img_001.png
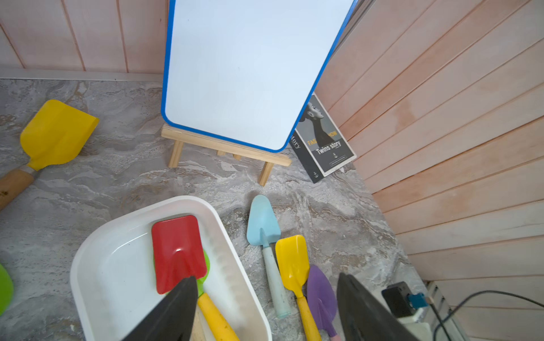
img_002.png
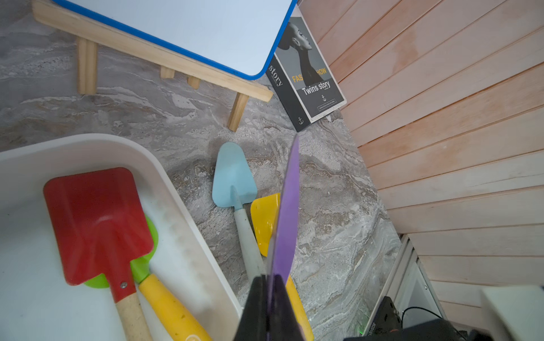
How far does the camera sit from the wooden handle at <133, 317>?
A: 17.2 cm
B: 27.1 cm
A: 17.2 cm
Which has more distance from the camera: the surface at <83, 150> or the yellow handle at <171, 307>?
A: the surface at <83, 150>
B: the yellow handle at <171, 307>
B: the yellow handle at <171, 307>
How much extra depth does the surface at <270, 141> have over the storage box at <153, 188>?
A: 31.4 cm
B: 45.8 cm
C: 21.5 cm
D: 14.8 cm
D: 14.8 cm
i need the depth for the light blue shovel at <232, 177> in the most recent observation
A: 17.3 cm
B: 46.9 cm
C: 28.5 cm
C: 28.5 cm
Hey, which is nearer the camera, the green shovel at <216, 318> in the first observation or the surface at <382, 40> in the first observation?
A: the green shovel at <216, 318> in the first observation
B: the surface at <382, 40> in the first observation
A: the green shovel at <216, 318> in the first observation
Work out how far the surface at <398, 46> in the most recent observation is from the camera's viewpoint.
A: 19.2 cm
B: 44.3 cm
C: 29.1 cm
B: 44.3 cm
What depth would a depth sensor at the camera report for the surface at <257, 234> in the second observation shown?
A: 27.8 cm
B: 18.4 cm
A: 27.8 cm
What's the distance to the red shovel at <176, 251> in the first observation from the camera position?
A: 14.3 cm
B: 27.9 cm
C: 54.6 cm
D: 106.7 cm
B: 27.9 cm
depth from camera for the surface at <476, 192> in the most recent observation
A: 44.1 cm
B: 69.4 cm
A: 44.1 cm
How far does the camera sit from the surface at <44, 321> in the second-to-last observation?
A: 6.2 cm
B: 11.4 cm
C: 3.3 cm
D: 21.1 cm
D: 21.1 cm
